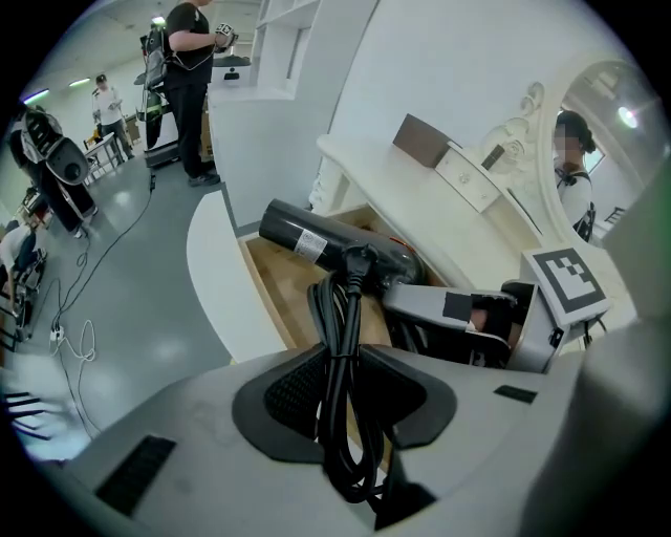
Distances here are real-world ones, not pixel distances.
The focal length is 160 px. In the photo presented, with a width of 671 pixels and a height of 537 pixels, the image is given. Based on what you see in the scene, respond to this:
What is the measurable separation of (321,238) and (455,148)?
0.42m

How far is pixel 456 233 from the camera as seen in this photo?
0.686ft

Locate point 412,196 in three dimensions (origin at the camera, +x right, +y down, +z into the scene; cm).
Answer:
(11.5, -11.3, 22.1)

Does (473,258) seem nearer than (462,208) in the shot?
Yes

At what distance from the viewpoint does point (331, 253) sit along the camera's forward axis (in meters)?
0.15

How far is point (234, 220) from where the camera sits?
0.94 metres

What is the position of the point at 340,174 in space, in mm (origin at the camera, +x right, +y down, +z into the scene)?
(4, -176, 269)

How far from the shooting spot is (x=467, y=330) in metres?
0.09

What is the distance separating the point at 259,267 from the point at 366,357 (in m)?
0.19

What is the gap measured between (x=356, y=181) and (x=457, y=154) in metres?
0.32

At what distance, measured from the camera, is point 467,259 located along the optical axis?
0.18 m

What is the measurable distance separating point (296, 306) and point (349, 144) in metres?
0.32

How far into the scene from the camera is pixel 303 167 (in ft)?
2.83

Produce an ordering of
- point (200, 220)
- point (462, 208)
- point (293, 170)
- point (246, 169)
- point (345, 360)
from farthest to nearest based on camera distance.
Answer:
point (293, 170) > point (246, 169) > point (462, 208) > point (200, 220) > point (345, 360)

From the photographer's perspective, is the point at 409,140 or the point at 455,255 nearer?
the point at 455,255

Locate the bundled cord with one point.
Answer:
(338, 315)

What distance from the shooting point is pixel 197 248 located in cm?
12.2

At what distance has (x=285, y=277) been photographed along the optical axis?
23.5 centimetres
